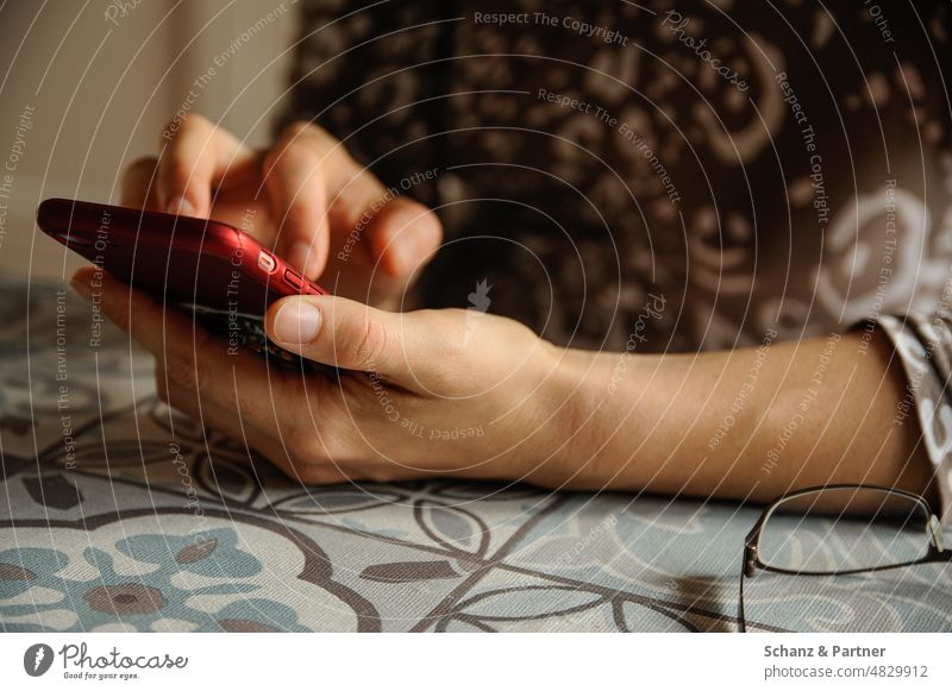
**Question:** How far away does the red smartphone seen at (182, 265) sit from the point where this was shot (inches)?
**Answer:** Roughly 13.9 inches.

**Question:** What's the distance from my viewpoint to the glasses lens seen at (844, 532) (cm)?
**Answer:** Its depth is about 39.1 centimeters.

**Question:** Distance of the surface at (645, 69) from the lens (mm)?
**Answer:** Around 512 millimeters.

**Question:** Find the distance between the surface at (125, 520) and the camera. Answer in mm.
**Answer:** The surface at (125, 520) sits about 365 millimeters away.

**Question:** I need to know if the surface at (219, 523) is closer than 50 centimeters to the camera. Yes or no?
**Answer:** yes

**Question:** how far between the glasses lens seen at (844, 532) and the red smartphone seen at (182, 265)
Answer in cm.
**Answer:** Straight line: 23.8 centimeters.

